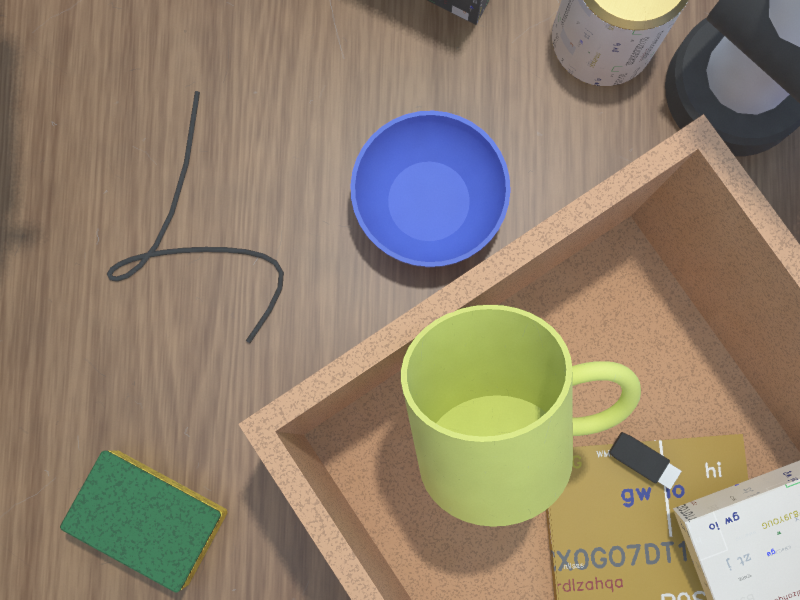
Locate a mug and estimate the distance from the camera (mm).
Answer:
(496,395), 608 mm

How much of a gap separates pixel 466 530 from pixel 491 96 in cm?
30.4

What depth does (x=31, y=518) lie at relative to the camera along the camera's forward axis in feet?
2.31

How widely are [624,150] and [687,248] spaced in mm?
105

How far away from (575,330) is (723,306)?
10.0cm

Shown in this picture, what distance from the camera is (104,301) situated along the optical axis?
72.5cm

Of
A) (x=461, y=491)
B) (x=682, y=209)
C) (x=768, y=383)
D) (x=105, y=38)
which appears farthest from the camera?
(x=105, y=38)

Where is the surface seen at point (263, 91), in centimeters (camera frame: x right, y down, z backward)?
(-9.7, -14.9, -74.6)

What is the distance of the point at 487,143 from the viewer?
700 millimetres

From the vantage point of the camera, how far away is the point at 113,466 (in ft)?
2.22

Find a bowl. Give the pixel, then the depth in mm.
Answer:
(430,188), 732 mm

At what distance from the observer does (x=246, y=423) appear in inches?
21.43

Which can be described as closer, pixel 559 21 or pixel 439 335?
pixel 439 335

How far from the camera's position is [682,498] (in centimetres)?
68.9

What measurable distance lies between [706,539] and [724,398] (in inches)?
4.37

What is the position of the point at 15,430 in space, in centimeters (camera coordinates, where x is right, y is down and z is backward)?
(-26.2, 8.9, -71.2)

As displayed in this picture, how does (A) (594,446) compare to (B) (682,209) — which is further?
(A) (594,446)

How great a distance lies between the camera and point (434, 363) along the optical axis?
567mm

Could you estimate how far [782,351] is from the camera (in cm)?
62.9
